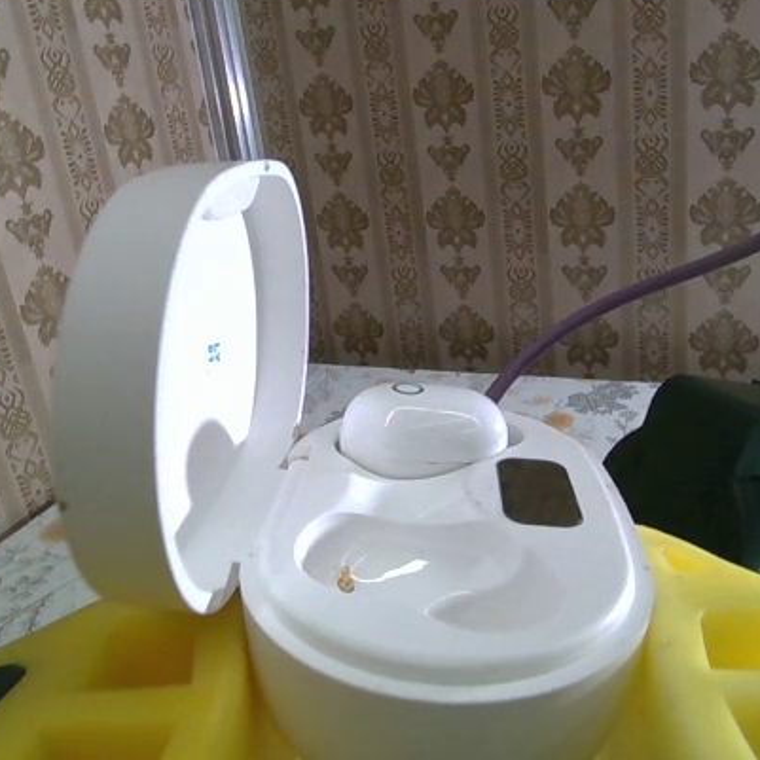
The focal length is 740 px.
With only the camera's flash as light, would the lid receive more flash light than the earbud at pixel 402,429?
Answer: yes
Which direction, right or left in the image, do you nudge the lid to move it farther from the earbud at pixel 402,429?
Answer: left
Which sideways nudge to the earbud at pixel 402,429 is the risky one with the lid nearby, left or right from the camera's view?
Answer: left
Suppose the lid and the earbud at pixel 402,429 were shifted, keeping their distances from the camera, so it looked straight through both. Which would be in front, the lid or the earbud at pixel 402,429?
Answer: the lid
